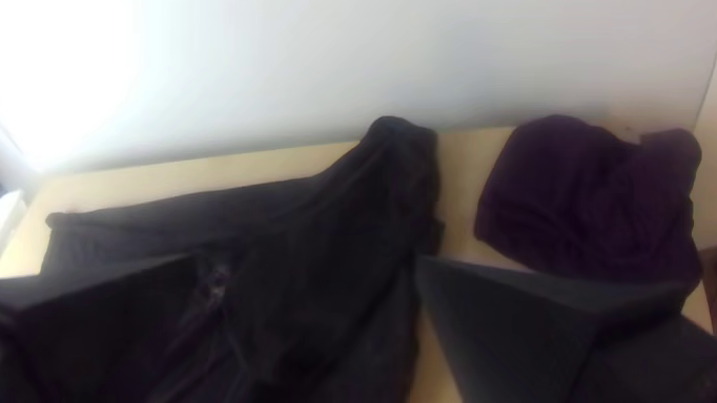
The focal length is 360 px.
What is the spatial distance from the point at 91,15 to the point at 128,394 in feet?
2.199

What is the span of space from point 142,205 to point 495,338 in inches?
22.19

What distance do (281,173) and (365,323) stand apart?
0.811ft

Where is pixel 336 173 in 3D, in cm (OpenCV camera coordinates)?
(-2.4, -3.1, 40.8)

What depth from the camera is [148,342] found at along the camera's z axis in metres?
0.072

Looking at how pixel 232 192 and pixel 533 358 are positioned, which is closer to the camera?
pixel 533 358

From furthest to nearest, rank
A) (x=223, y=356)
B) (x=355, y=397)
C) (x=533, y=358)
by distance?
1. (x=223, y=356)
2. (x=355, y=397)
3. (x=533, y=358)

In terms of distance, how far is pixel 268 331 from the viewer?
319mm

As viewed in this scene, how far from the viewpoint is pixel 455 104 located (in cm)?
54.5

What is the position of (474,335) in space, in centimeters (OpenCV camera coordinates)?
(2.8, 3.2, 8.0)

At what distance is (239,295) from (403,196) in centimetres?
19.6

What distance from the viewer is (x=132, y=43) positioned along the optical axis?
49.2cm

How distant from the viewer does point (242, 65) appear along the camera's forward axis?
20.55 inches

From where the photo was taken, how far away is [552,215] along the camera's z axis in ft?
0.957

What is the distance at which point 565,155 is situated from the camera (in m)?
0.313

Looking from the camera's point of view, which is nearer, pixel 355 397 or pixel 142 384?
pixel 142 384

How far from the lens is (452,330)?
0.090 m

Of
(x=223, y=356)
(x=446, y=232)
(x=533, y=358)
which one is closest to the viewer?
(x=533, y=358)

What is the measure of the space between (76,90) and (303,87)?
1.757 feet

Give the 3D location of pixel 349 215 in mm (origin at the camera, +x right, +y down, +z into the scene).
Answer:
(-9, 15, 379)

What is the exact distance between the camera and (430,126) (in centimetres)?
58.2

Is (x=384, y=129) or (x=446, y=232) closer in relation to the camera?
(x=446, y=232)

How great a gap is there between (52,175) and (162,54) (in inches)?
32.04
